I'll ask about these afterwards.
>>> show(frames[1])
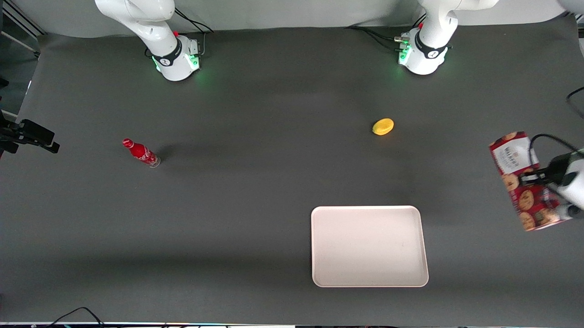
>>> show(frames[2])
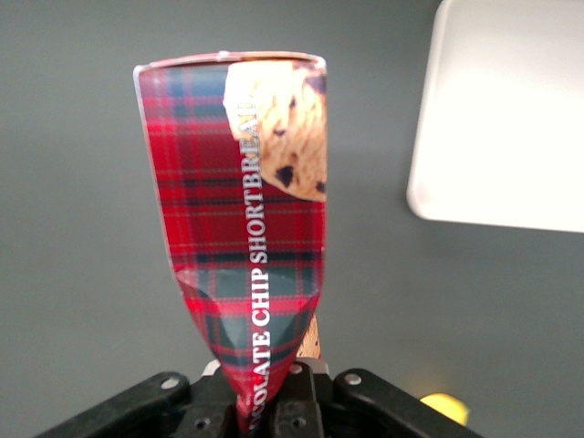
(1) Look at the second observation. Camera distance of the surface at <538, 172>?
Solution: ~38.0 cm.
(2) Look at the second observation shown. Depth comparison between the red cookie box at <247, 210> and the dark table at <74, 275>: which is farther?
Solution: The dark table.
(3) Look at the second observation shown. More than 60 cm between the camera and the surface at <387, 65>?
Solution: No.
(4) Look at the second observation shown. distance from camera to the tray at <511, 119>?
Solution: ~36.4 cm.
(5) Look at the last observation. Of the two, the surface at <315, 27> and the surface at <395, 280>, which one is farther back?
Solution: The surface at <395, 280>.
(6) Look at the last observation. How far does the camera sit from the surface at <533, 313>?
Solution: ~43.1 cm.
